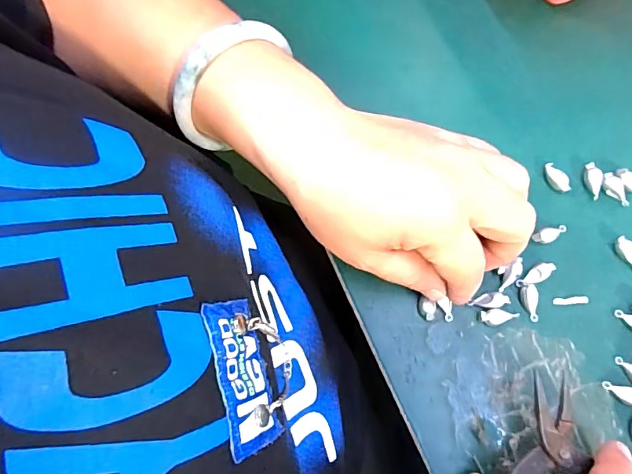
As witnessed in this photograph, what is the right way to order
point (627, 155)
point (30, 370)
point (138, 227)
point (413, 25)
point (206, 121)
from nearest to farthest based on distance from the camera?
point (30, 370) → point (138, 227) → point (206, 121) → point (627, 155) → point (413, 25)

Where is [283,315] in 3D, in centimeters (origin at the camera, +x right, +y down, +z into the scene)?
(-1.6, 4.1, 24.0)

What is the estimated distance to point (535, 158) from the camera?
10.45 inches

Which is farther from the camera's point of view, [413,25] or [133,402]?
[413,25]

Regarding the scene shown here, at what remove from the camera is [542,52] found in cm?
28.2

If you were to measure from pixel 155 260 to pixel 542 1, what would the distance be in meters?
0.287

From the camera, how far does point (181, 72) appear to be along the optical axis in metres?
0.211

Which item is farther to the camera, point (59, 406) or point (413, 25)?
point (413, 25)

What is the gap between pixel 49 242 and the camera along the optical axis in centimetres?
13.3

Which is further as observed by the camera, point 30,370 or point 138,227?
point 138,227

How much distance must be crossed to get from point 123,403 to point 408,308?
0.158 metres

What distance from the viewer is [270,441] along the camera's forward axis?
168 mm

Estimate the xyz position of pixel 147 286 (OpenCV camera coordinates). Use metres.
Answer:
(-0.053, 0.016, 0.150)

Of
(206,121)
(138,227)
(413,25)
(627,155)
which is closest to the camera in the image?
(138,227)

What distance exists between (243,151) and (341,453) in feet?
0.513

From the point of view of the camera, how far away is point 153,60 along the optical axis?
22.2 cm

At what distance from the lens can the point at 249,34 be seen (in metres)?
0.216

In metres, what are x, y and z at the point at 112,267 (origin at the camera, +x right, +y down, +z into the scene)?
(-0.061, 0.009, 0.144)

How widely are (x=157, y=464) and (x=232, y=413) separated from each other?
0.027 meters

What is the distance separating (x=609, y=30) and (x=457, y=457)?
0.272m

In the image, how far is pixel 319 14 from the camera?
303 millimetres

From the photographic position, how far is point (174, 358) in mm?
148

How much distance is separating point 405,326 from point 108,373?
160 mm
